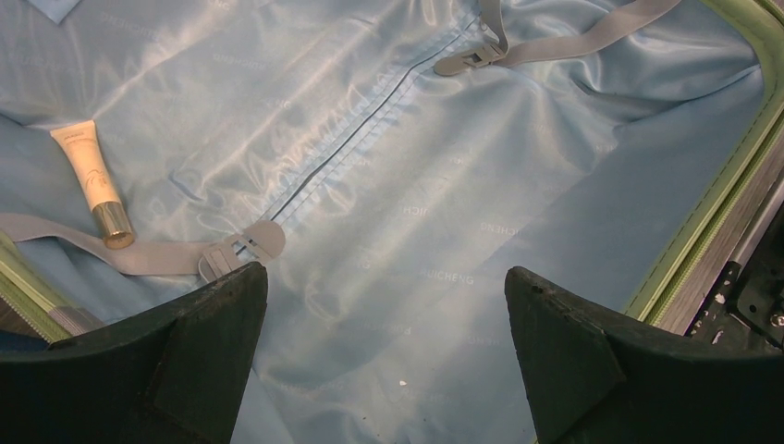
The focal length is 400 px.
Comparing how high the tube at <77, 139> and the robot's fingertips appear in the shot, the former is higher.
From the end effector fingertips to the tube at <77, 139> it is 29.3 cm.
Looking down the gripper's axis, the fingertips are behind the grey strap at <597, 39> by 23.2 cm.
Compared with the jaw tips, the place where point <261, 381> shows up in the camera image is lower.
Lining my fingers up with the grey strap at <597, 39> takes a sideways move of 16.6 cm right.
